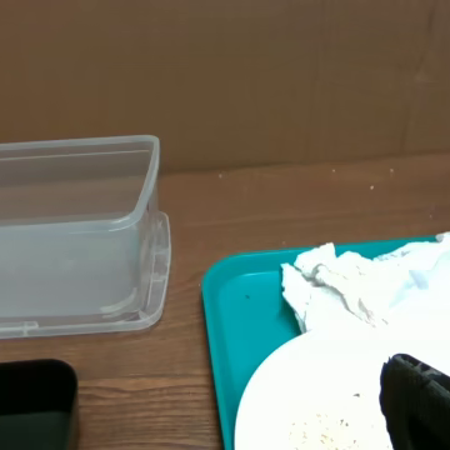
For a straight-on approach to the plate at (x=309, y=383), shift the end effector 7.7 cm right and 13.4 cm down.
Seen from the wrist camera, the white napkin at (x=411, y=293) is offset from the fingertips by 17.5 cm right.
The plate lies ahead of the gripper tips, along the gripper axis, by 12.0 cm.
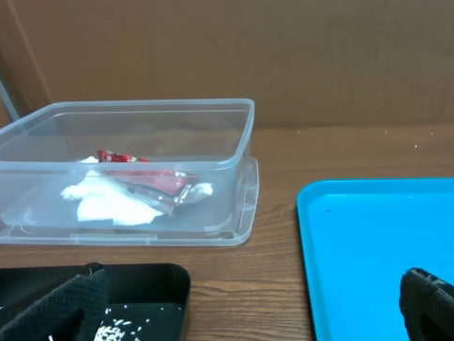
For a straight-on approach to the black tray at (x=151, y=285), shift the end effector 9.2 cm left and 13.6 cm down.
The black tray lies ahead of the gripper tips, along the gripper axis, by 12.6 cm.
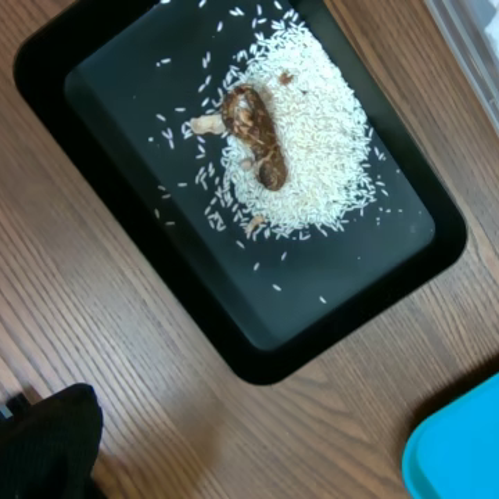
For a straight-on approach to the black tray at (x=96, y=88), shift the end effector 15.5 cm left and 3.7 cm up.
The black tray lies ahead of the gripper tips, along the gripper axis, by 26.0 cm.
